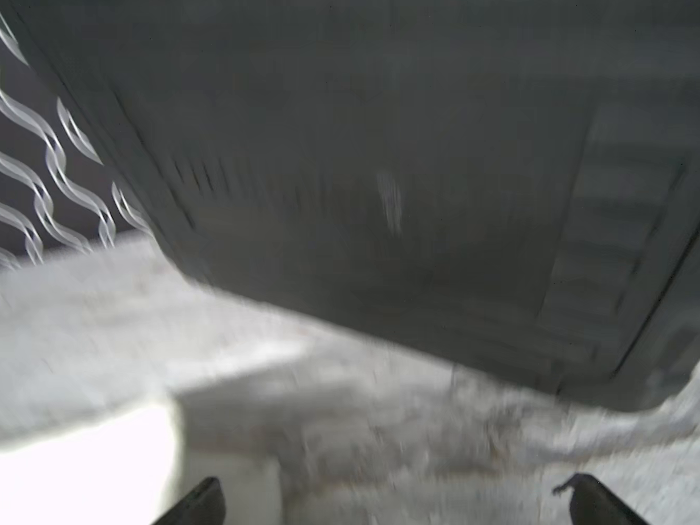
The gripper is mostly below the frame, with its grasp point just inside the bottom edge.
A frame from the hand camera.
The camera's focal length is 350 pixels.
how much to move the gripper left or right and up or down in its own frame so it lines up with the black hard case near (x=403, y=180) 1 millimetre to the left and 62 millimetres up
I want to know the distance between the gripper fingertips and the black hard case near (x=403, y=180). 115 millimetres
